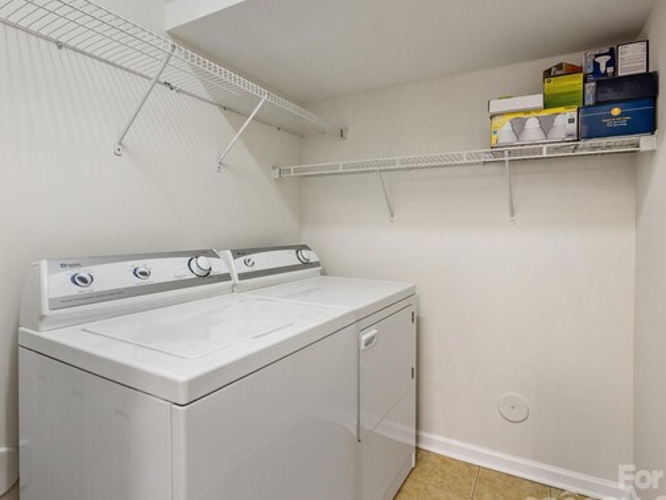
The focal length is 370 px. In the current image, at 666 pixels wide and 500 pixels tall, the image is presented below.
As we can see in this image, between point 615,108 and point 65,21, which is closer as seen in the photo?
point 65,21

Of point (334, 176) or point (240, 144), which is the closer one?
point (240, 144)

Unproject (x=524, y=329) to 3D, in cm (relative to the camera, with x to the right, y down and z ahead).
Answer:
(98, 40, 196)

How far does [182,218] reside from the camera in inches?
68.0

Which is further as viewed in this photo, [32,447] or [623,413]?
[623,413]

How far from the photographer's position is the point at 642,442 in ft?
5.30

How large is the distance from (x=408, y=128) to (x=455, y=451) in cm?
186

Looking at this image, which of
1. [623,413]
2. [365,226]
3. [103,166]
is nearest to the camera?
[103,166]

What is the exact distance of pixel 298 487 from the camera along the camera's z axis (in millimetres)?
1108

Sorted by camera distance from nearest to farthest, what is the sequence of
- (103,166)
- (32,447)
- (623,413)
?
(32,447)
(103,166)
(623,413)

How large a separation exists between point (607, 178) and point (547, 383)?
1.04m

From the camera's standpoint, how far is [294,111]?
1.93 m

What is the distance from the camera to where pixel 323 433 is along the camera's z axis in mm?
1212

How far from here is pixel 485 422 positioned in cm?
208

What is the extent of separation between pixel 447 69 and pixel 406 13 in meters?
0.59

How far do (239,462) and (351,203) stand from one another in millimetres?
1739

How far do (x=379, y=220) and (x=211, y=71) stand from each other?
4.28ft

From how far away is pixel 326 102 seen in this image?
248 centimetres

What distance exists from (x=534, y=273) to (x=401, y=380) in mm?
863

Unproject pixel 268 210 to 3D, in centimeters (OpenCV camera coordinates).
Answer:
(-40, -25, 227)

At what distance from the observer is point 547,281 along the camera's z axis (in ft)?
6.19

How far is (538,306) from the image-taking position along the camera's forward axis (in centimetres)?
192

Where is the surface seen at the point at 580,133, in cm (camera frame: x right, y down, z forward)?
(102, -48, 151)
